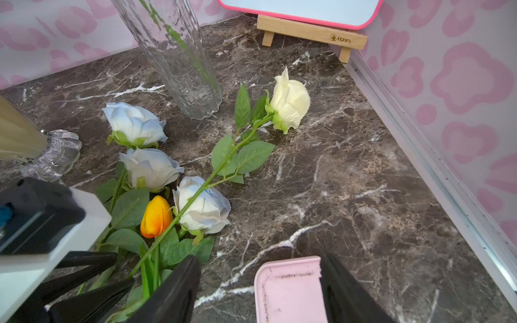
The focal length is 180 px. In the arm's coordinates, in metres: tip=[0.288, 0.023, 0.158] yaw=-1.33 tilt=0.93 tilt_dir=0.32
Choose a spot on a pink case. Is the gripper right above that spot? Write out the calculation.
Pink case: pixel (288, 287)
Going straight down, the gripper lands at: (268, 262)
Offset right in the image ≈ 0.020 m
Offset up in the image ≈ -0.022 m
Image right, in the arm's axes = (cos(yaw), sin(yaw)) = (cos(-1.33), sin(-1.33)) = (0.238, -0.971)
Image up, in the arm's axes = (-sin(yaw), cos(yaw)) = (0.971, 0.238)
Move = offset right · image right + offset up · image up = 0.020 · (0.238, -0.971) + (-0.022) · (0.971, 0.238) = (-0.017, -0.025) m
New position = tip + move = (0.288, 0.023) + (-0.017, -0.025) = (0.271, -0.002) m
Distance to move = √((-0.017)² + (-0.025)²) = 0.030 m
Lined up (within 0.02 m)? 0.030 ≥ 0.02, so no
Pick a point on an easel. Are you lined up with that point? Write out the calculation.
Easel: pixel (350, 41)
Going straight down, the gripper lands at: (268, 262)
Offset right in the image ≈ 0.151 m
Offset up in the image ≈ 0.319 m
Image right, in the arm's axes = (cos(yaw), sin(yaw)) = (cos(-1.33), sin(-1.33)) = (0.238, -0.971)
Image up, in the arm's axes = (-sin(yaw), cos(yaw)) = (0.971, 0.238)
Move = offset right · image right + offset up · image up = 0.151 · (0.238, -0.971) + 0.319 · (0.971, 0.238) = (0.346, -0.071) m
New position = tip + move = (0.288, 0.023) + (0.346, -0.071) = (0.634, -0.048) m
Distance to move = √(0.346² + (-0.071)²) = 0.353 m
Lined up (within 0.02 m)? 0.353 ≥ 0.02, so no
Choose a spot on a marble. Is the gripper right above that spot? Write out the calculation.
Marble: pixel (338, 195)
Going straight down, the gripper lands at: (268, 262)
Offset right in the image ≈ 0.098 m
Offset up in the image ≈ 0.077 m
Image right, in the arm's axes = (cos(yaw), sin(yaw)) = (cos(-1.33), sin(-1.33)) = (0.238, -0.971)
Image up, in the arm's axes = (-sin(yaw), cos(yaw)) = (0.971, 0.238)
Move = offset right · image right + offset up · image up = 0.098 · (0.238, -0.971) + 0.077 · (0.971, 0.238) = (0.098, -0.077) m
New position = tip + move = (0.288, 0.023) + (0.098, -0.077) = (0.386, -0.054) m
Distance to move = √(0.098² + (-0.077)²) = 0.125 m
Lined up (within 0.02 m)? 0.125 ≥ 0.02, so no
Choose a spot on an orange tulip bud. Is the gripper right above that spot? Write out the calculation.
Orange tulip bud: pixel (157, 220)
Going straight down, the gripper lands at: (268, 262)
Offset right in the image ≈ -0.128 m
Offset up in the image ≈ 0.040 m
Image right, in the arm's axes = (cos(yaw), sin(yaw)) = (cos(-1.33), sin(-1.33)) = (0.238, -0.971)
Image up, in the arm's axes = (-sin(yaw), cos(yaw)) = (0.971, 0.238)
Move = offset right · image right + offset up · image up = -0.128 · (0.238, -0.971) + 0.040 · (0.971, 0.238) = (0.008, 0.134) m
New position = tip + move = (0.288, 0.023) + (0.008, 0.134) = (0.296, 0.157) m
Distance to move = √(0.008² + 0.134²) = 0.134 m
Lined up (within 0.02 m)? 0.134 ≥ 0.02, so no
